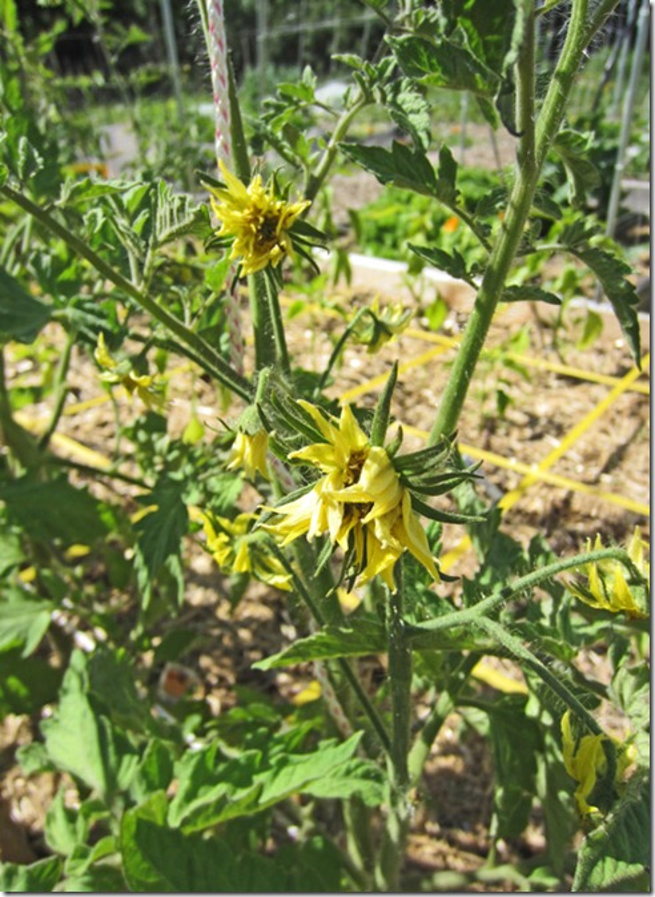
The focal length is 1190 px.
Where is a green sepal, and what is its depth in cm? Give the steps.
Location: (384, 409)
Edges: (374, 445), (396, 362)
Span in the image = √((396 − 374)² + (445 − 362)²) = 86 px
Actual span ≈ 2.1 cm
Distance from the camera = focal length × actual span ÷ span in the image = 1190 × 2.1 ÷ 86 = 29.1 cm
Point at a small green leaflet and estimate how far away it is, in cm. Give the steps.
Location: (330, 644)
Edges: (253, 664), (384, 632)
Span in the image = √((384 − 253)² + (664 − 632)²) = 135 px
Actual span ≈ 4.0 cm
Distance from the camera = focal length × actual span ÷ span in the image = 1190 × 4.0 ÷ 135 = 35.3 cm
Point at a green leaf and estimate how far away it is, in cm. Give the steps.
Location: (248, 781)
Edges: (171, 803), (356, 749)
Span in the image = √((356 − 171)² + (803 − 749)²) = 193 px
Actual span ≈ 6.8 cm
Distance from the camera = focal length × actual span ÷ span in the image = 1190 × 6.8 ÷ 193 = 41.9 cm
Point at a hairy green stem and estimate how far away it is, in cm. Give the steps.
Location: (398, 740)
Edges: (396, 892), (401, 559)
Span in the image = √((401 − 396)² + (892 − 559)²) = 333 px
Actual span ≈ 11.3 cm
Distance from the camera = focal length × actual span ÷ span in the image = 1190 × 11.3 ÷ 333 = 40.4 cm
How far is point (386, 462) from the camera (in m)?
0.288
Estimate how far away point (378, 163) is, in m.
0.347
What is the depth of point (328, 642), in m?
0.352
